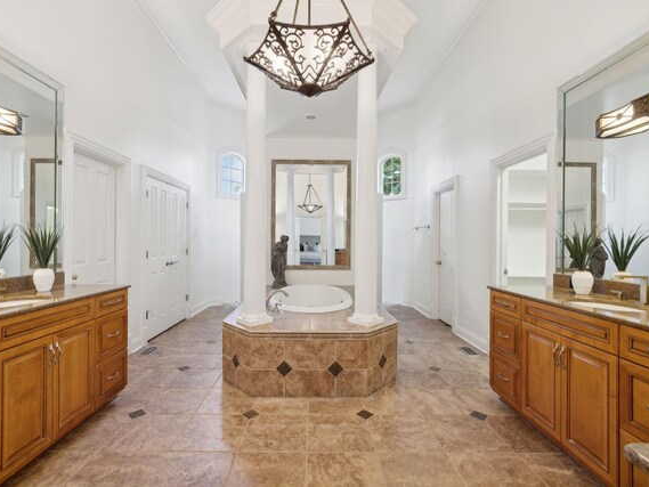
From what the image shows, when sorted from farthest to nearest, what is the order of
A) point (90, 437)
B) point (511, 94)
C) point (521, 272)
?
point (521, 272) → point (511, 94) → point (90, 437)

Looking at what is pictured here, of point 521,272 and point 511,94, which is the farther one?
point 521,272

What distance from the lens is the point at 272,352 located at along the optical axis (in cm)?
235

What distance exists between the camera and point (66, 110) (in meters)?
2.32

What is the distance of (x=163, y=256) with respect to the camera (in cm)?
384

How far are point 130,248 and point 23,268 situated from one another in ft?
3.85

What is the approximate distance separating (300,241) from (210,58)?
2749 millimetres

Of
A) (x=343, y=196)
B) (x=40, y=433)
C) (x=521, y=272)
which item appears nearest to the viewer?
(x=40, y=433)

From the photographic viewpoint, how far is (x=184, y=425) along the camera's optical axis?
6.51 ft

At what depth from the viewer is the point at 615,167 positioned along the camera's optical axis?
2.00m

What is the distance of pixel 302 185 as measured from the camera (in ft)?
16.2

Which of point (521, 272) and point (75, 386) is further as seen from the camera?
point (521, 272)

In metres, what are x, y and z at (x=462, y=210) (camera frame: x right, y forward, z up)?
(1.67, 3.89, 0.41)

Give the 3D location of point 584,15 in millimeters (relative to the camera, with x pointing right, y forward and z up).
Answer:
(1816, 2263, 1600)

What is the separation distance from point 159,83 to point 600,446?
4737 millimetres

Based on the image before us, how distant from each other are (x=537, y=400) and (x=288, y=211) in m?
3.76

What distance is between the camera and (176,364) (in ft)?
9.60

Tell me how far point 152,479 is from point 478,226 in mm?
3514

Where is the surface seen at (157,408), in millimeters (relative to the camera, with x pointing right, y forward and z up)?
(-1185, 2179, -1172)

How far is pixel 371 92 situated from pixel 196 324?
356 centimetres

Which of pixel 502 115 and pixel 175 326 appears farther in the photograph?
pixel 175 326

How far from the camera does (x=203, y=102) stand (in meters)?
4.87

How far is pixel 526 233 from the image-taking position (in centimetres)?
391
